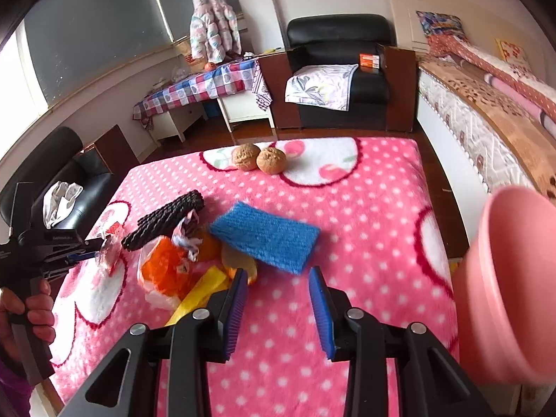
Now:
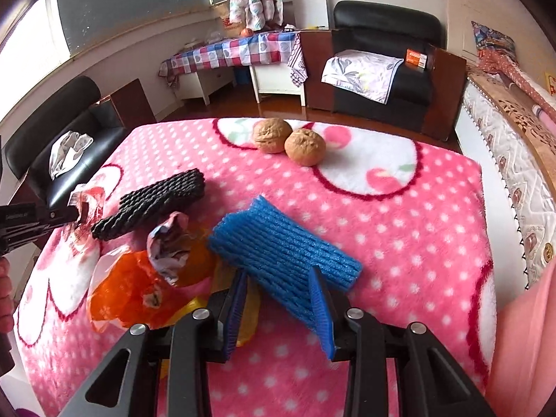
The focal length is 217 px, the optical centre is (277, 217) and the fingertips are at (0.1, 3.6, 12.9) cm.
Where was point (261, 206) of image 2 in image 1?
[240, 206]
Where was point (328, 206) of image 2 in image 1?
[293, 197]
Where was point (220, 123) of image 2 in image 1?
[205, 155]
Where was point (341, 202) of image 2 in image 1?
[302, 192]
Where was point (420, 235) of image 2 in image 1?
[363, 201]
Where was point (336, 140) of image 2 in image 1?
[294, 151]
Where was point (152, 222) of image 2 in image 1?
[172, 226]
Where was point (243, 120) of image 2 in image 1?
[222, 150]
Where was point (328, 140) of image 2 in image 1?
[288, 152]
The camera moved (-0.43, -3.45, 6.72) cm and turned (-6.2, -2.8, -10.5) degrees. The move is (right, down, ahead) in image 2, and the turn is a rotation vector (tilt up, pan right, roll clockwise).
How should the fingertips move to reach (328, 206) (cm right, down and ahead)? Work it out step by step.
Match in image 1: (293, 197)
Lens distortion: small
Corrected for the turn = (293, 197) rotated by (6.2, 2.8, 10.5) degrees = (310, 177)
Parallax in y = 177 - 206 = -29 px
Pixels from centre = 177 - 217 = -40 px
Depth = (focal length · move down - pixels from centre · move ahead) / parallax = (217 · (-3.45) - (-40) · 6.72) / (-29) = (-748.65 - (-268.8)) / (-29) = -479.85 / (-29) = 16.5 cm
Right of the camera = (x - centre x) · depth / focal length = (328 - 277) · 16.5 / 217 = 3.9 cm
Down from the camera = (y - centre y) · depth / focal length = (206 - 217) · 16.5 / 217 = -0.8 cm
Offset = (right, down, depth) - fingertips = (3.9, -0.8, 16.5) - (0.1, 3.6, 12.9) = (3.8, -4.4, 3.6) cm
Between the fingers? no
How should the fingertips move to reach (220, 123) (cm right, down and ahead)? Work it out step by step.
Match in image 1: (205, 155)
Lens distortion: small
Corrected for the turn = (205, 155) rotated by (6.2, 2.8, 10.5) degrees = (229, 118)
Parallax in x = 229 - 220 = 9 px, too small to triangulate
Estimated depth ≈ 25.4 cm
Right of the camera ≈ -7.4 cm
Down from the camera ≈ -12.1 cm
Offset = (right, down, depth) - fingertips = (-7.4, -12.1, 25.4) - (0.1, 3.6, 12.9) = (-7.5, -15.7, 12.5) cm
Between the fingers? no
